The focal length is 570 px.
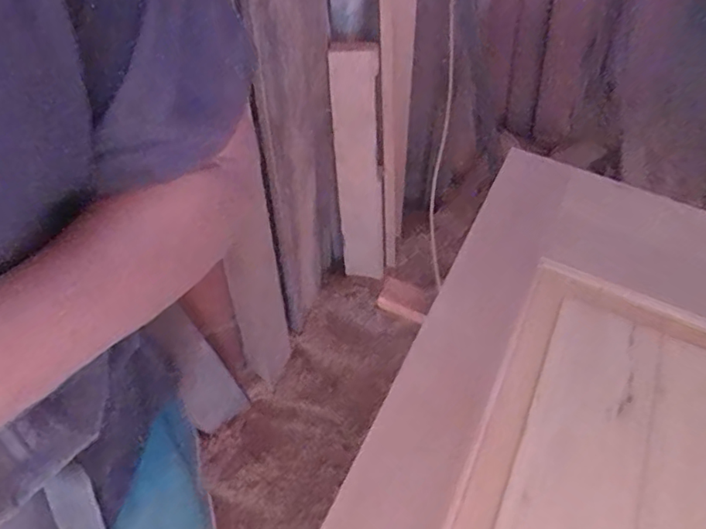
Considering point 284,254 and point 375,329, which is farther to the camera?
point 375,329

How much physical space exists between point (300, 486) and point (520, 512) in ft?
2.631

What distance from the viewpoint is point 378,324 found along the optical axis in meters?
1.515

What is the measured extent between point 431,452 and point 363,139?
0.874 meters

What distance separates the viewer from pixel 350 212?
142.0 centimetres

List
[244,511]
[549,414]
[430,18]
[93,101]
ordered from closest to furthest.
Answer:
[93,101] < [549,414] < [244,511] < [430,18]

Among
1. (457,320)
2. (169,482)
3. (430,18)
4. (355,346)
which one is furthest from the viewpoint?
(355,346)

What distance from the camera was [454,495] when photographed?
0.513m

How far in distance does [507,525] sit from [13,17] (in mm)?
516

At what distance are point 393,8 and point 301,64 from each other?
0.693ft

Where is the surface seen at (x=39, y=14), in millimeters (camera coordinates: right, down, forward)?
(-105, -84, 190)

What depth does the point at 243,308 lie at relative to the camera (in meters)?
1.197

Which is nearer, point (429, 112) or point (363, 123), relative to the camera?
point (363, 123)

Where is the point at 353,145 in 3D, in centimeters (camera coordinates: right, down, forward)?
(0.1, -26.9, 128.1)

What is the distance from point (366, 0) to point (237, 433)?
3.069ft

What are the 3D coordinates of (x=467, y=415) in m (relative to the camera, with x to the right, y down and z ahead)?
(0.117, 0.154, 0.576)

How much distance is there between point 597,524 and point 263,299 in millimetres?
833

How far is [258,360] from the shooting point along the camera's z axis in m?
1.279

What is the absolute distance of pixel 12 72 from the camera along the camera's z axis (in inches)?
7.53

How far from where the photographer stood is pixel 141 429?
43.6cm

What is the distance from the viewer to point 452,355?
63.1 cm

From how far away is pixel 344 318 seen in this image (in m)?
1.515

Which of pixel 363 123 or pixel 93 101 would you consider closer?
pixel 93 101
